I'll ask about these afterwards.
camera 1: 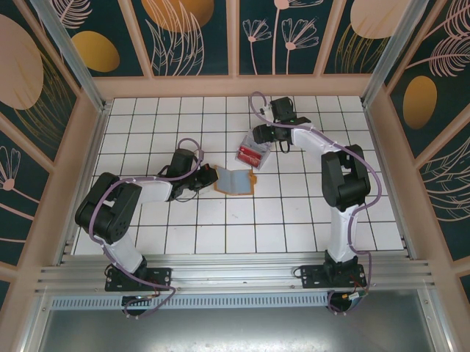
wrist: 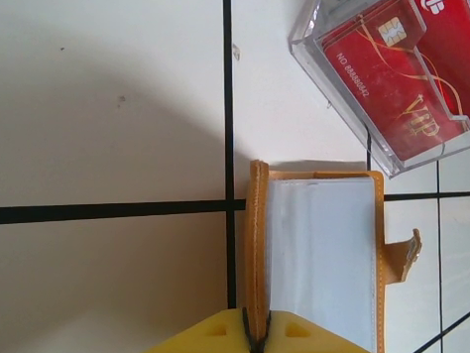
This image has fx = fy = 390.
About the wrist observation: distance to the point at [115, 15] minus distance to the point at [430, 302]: -14.5 cm
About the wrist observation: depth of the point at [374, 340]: 19.6 cm
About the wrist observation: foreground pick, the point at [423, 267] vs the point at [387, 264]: the point at [387, 264]
